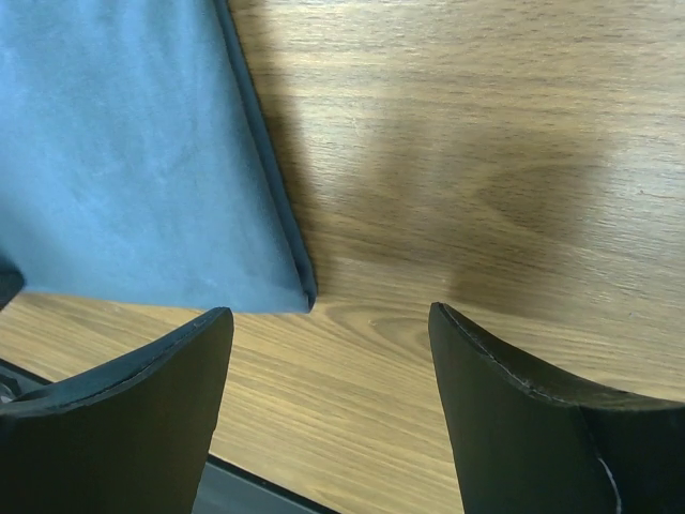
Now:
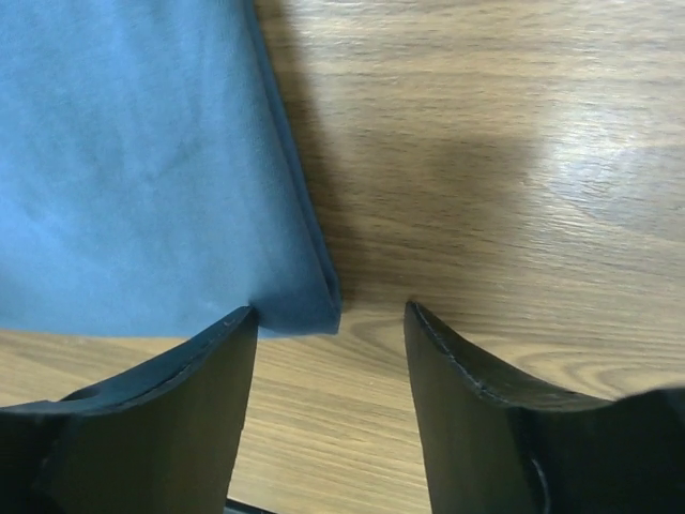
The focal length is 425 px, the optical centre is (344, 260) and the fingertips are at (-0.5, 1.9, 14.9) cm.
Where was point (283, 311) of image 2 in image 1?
[262, 290]
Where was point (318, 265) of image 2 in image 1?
[289, 252]
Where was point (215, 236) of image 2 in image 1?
[211, 223]
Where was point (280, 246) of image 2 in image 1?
[257, 233]
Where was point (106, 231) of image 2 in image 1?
[131, 214]
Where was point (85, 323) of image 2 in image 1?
[117, 291]
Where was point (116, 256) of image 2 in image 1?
[138, 235]
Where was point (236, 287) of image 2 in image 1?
[227, 267]
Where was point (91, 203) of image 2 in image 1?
[120, 191]
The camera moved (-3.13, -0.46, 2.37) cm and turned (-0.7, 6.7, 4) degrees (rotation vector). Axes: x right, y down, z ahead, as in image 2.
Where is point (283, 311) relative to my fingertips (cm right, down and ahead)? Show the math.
Match in image 1: (262, 290)
Lens distortion: small
Without the rotation = (262, 290) rotated by (0.7, -6.7, -4) degrees = (211, 293)
Shift in x = 211 - 283 = -72 px
Pixels from centre = 211 - 344 = -133 px
Depth = (focal length * move right - pixels from centre * move ahead) / shift = (425 * (-3.13) - (-133) * 2.37) / (-72) = (-1330.25 - (-315.21)) / (-72) = -1015.04 / (-72) = 14.1 cm
Right of the camera = (x - centre x) * depth / focal length = (283 - 344) * 14.1 / 425 = -2.0 cm
Down from the camera = (y - centre y) * depth / focal length = (311 - 260) * 14.1 / 425 = 1.7 cm
Offset = (right, down, depth) - fingertips = (-2.0, 1.7, 14.1) - (-0.5, 1.9, 14.9) = (-1.5, -0.2, -0.8) cm
Between the fingers? yes
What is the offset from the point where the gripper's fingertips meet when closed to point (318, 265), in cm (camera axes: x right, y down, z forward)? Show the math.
Match in image 1: (289, 252)
Lens distortion: small
Without the rotation = (289, 252) rotated by (0.7, -6.7, -4) degrees = (237, 252)
Shift in x = 237 - 318 = -81 px
Pixels from centre = 237 - 344 = -107 px
Depth = (focal length * move right - pixels from centre * move ahead) / shift = (425 * (-3.13) - (-107) * 2.37) / (-81) = (-1330.25 - (-253.59)) / (-81) = -1076.66 / (-81) = 13.3 cm
Right of the camera = (x - centre x) * depth / focal length = (318 - 344) * 13.3 / 425 = -0.8 cm
Down from the camera = (y - centre y) * depth / focal length = (265 - 260) * 13.3 / 425 = 0.2 cm
Offset = (right, down, depth) - fingertips = (-0.8, 0.2, 13.3) - (-0.5, 1.9, 14.9) = (-0.3, -1.7, -1.6) cm
Between the fingers? no
